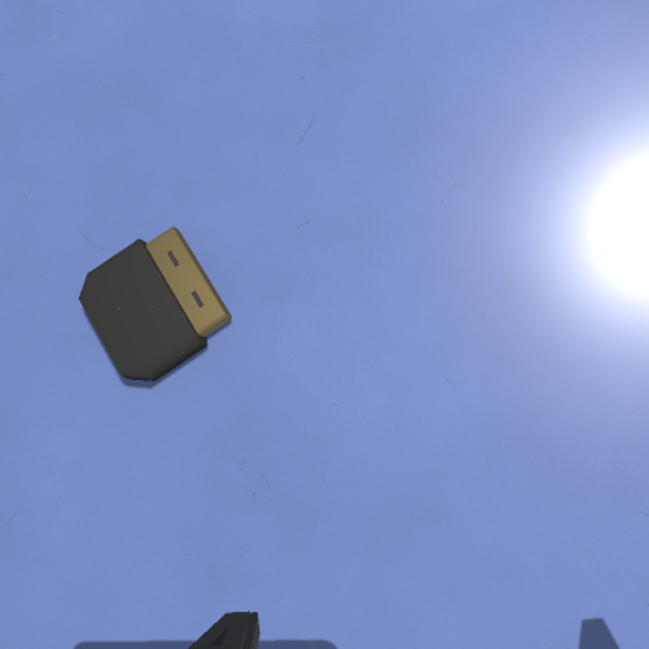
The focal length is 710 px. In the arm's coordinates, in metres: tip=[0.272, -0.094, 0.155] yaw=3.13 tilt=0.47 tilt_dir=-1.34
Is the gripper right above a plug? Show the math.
Plug: at (152, 306)
Where the gripper would land: (505, 527)
Offset right in the image ≈ -0.099 m
Offset up in the image ≈ 0.068 m
Image right, in the arm's axes = (cos(yaw), sin(yaw)) = (cos(3.13), sin(3.13)) = (-1.000, 0.012)
Image up, in the arm's axes = (-sin(yaw), cos(yaw)) = (-0.012, -1.000)
Move = offset right · image right + offset up · image up = -0.099 · (-1.000, 0.012) + 0.068 · (-0.012, -1.000) = (0.098, -0.069) m
Goal = tip + move = (0.272, -0.094) + (0.098, -0.069) = (0.370, -0.163) m
Length of the move = √(0.098² + (-0.069)²) = 0.120 m
Lined up (within 0.02 m)? 0.120 ≥ 0.02, so no
